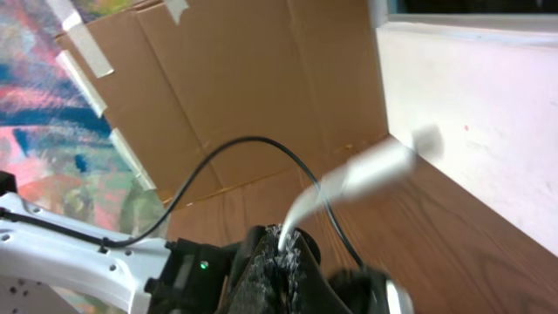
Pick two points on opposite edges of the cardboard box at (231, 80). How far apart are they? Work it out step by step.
Real size ≈ 81.1 cm
Opposite edges: (105, 113), (374, 43)
Size in pixels = √((374 − 105)² + (113 − 43)²) = 278 px
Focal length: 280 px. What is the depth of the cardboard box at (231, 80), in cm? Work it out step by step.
Distance from the camera = focal length × real size ÷ size in pixels = 280 × 81.1 ÷ 278 = 81.7 cm
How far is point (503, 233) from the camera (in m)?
0.548
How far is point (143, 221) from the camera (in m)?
1.002
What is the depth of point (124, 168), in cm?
90.3
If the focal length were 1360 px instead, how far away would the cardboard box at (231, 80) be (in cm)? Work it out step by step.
Distance from the camera = focal length × real size ÷ size in pixels = 1360 × 81.1 ÷ 278 = 396.7 cm
